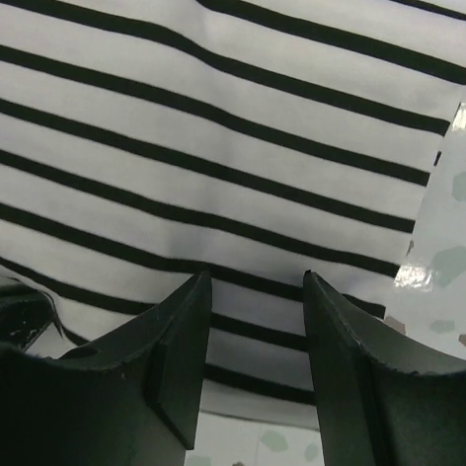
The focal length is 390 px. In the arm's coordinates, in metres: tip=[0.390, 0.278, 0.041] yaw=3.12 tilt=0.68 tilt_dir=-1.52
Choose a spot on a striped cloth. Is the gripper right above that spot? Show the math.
Striped cloth: pixel (136, 140)
Spot straight below the gripper: (258, 271)
Offset right in the picture ≈ -0.047 m
Offset up in the picture ≈ 0.053 m
Picture right, in the arm's axes = (cos(yaw), sin(yaw)) = (cos(3.12), sin(3.12)) = (-1.000, 0.022)
Picture up, in the arm's axes = (-sin(yaw), cos(yaw)) = (-0.022, -1.000)
Move = offset right × picture right + offset up × picture up = -0.047 × (-1.000, 0.022) + 0.053 × (-0.022, -1.000) = (0.046, -0.054) m
New position = tip + move = (0.390, 0.278) + (0.046, -0.054) = (0.436, 0.224) m
Length of the move = √(0.046² + (-0.054)²) = 0.071 m
Lined up (within 0.02 m)? 0.071 ≥ 0.02, so no
